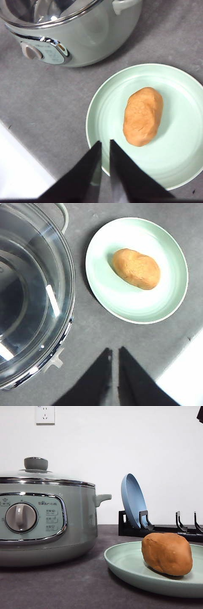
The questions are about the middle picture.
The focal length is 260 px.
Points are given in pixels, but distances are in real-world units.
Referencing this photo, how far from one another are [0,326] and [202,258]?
0.413 meters

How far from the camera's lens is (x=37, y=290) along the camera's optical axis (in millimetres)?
398

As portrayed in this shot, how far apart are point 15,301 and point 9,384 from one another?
14.3 centimetres

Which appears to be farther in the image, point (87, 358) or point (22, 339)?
point (87, 358)

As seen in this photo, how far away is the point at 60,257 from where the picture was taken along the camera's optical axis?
324mm

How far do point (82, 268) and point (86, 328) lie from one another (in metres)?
0.106

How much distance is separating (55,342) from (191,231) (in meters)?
0.405

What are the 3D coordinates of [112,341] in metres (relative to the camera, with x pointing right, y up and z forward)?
(0.020, -0.065, 0.462)

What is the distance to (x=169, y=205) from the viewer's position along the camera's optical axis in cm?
55.2

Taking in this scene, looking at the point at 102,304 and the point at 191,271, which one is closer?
the point at 102,304

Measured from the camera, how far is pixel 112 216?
512 mm

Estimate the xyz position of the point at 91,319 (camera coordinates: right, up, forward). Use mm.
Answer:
(-17, -27, 460)

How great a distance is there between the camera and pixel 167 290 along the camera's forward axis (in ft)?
1.673

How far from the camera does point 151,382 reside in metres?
0.078

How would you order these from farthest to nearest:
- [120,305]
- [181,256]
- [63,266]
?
[181,256] > [120,305] > [63,266]

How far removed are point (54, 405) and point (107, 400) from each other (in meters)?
0.021

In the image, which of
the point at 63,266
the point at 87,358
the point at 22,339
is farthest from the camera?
the point at 87,358

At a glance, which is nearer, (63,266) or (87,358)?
(63,266)

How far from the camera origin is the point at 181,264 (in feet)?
1.704

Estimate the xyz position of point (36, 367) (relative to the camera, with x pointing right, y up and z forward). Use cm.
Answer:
(-7.0, -6.9, 29.8)

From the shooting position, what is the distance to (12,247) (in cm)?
39.2

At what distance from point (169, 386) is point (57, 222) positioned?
354 millimetres

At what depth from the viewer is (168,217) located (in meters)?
0.546
